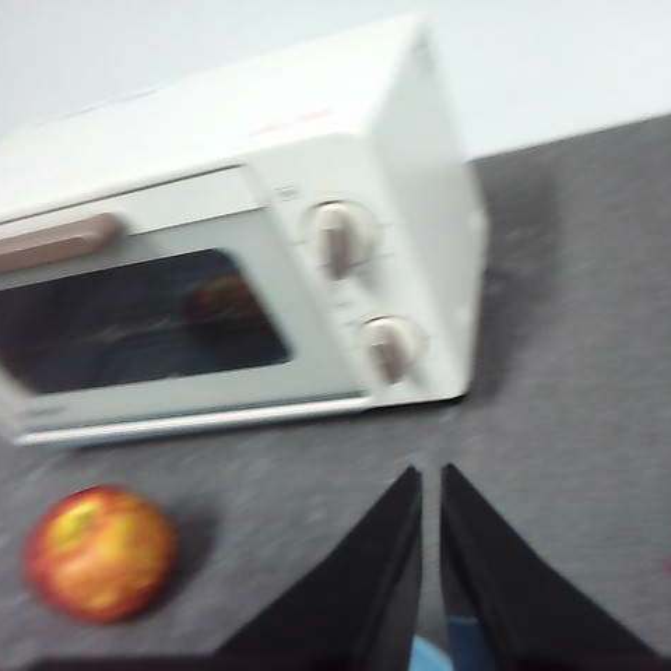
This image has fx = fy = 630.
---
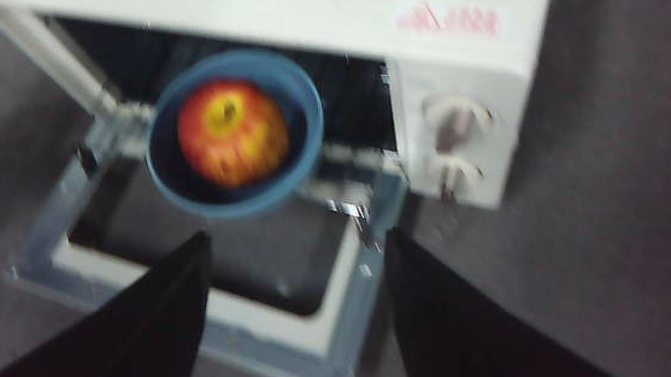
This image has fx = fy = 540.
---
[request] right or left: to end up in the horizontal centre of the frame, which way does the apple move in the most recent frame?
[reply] right
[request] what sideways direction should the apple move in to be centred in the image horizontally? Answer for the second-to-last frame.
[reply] right
